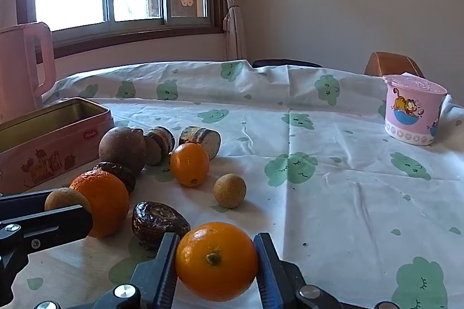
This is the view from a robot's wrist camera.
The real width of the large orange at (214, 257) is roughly 1.3 inches.
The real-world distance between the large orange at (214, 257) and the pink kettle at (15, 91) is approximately 23.5 inches.
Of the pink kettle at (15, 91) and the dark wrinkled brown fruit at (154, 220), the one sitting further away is the pink kettle.
